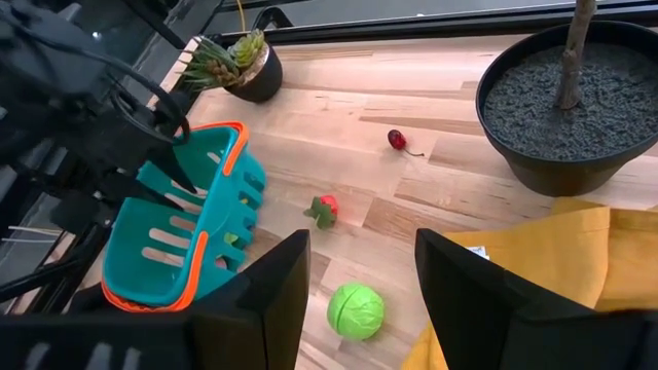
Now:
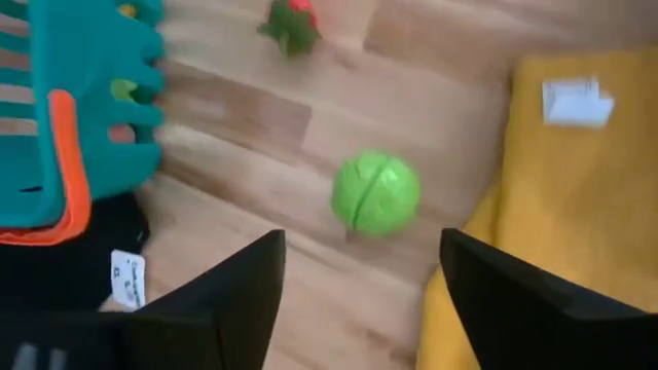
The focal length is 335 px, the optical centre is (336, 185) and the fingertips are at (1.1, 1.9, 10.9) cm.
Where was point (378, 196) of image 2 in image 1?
[351, 306]
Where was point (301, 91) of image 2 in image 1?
[325, 249]
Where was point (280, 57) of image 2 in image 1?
[316, 229]
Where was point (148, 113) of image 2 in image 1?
[238, 254]
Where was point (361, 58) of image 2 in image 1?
[360, 231]
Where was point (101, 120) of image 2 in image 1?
[214, 251]
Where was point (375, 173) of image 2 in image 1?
[351, 293]
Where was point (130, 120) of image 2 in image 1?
[228, 255]
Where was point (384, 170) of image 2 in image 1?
[356, 291]
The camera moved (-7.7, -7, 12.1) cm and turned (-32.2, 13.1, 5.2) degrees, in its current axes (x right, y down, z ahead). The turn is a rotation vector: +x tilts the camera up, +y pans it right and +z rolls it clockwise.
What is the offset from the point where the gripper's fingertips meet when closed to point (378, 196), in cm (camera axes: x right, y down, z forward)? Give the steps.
Match in image 1: (351, 306)
Lens distortion: small
Without the rotation = (351, 306) rotated by (32.2, -13.1, -5.2) degrees = (275, 113)
Disparity in x = 275 - 378 = -103 px
Pixels from centre = 275 - 336 = -61 px
Depth = (focal length * move right - pixels from centre * move ahead) / disparity = (335 * (-7.7) - (-61) * 12.1) / (-103) = (-2579.5 - (-738.1)) / (-103) = -1841.4 / (-103) = 17.9 cm
Right of the camera = (x - centre x) * depth / focal length = (378 - 336) * 17.9 / 335 = 2.2 cm
Down from the camera = (y - centre y) * depth / focal length = (196 - 185) * 17.9 / 335 = 0.6 cm
Offset = (right, down, depth) - fingertips = (2.2, 0.6, 17.9) - (1.1, 1.9, 10.9) = (1.1, -1.3, 7.0) cm
Between the fingers? no
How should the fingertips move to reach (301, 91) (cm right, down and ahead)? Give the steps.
Match in image 1: (325, 249)
Lens distortion: small
Without the rotation = (325, 249) rotated by (32.2, -13.1, -5.2) degrees = (239, 57)
Disparity in x = 239 - 301 = -62 px
Pixels from centre = 239 - 336 = -97 px
Depth = (focal length * move right - pixels from centre * move ahead) / disparity = (335 * (-7.7) - (-97) * 12.1) / (-62) = (-2579.5 - (-1173.7)) / (-62) = -1405.8 / (-62) = 22.7 cm
Right of the camera = (x - centre x) * depth / focal length = (301 - 336) * 22.7 / 335 = -2.4 cm
Down from the camera = (y - centre y) * depth / focal length = (91 - 185) * 22.7 / 335 = -6.4 cm
Offset = (right, down, depth) - fingertips = (-2.4, -6.4, 22.7) - (1.1, 1.9, 10.9) = (-3.5, -8.3, 11.8) cm
Between the fingers? no
